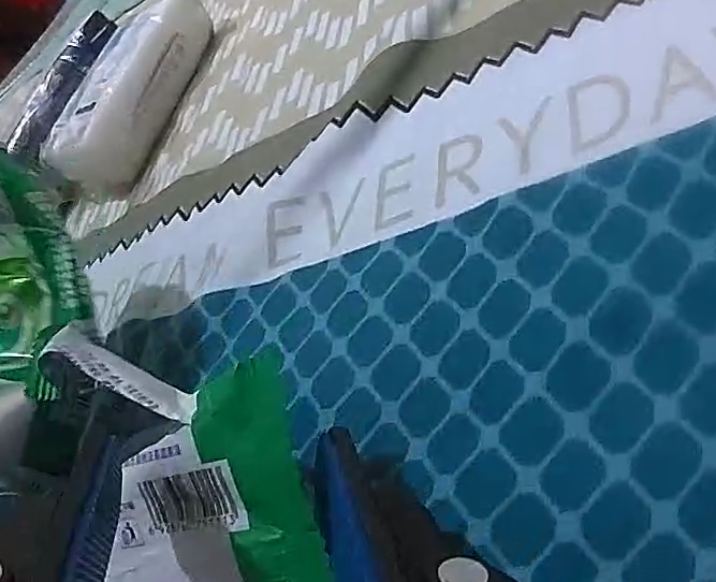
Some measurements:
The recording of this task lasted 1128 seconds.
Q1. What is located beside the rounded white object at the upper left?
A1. A dark, shiny, elongated item lies next to the rounded white object.

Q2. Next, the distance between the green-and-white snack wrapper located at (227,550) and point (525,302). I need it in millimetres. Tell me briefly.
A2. Close to 73 mm.

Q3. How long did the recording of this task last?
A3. The recording lasted 1128 seconds.

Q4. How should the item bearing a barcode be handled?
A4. Grip it gently without tearing it.

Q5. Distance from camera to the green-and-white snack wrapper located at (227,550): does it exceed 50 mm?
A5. Yep

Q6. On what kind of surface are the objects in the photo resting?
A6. They are resting on a patterned fabric with printed lettering.

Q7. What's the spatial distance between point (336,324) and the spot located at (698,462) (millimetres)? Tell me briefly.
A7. About 91 mm.

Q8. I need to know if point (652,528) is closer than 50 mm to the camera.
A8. Nope

